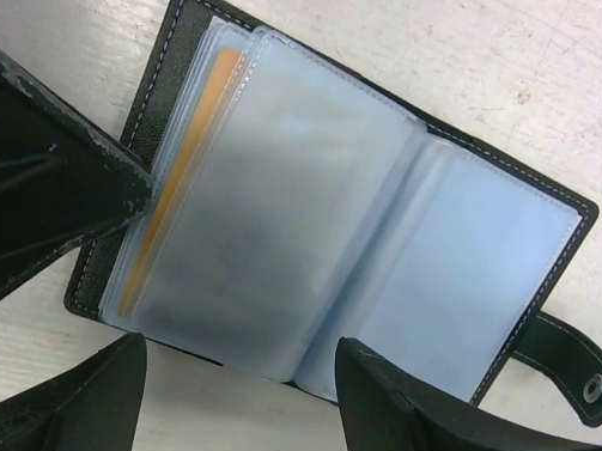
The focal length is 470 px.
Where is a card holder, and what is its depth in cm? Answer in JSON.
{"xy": [151, 314], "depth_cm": 15.0}
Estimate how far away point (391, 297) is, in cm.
15.8
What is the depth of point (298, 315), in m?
0.156
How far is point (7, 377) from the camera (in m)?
0.162
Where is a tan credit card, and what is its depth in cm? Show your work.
Position in the image: (225, 60)
Edge pixels: (119, 313), (231, 49)
Size in pixels = sqrt((231 - 119)^2 + (313 - 49)^2) = 287 px
True size: about 8.4 cm
Depth = focal length * true size / size in pixels = 470 * 8.4 / 287 = 13.8 cm
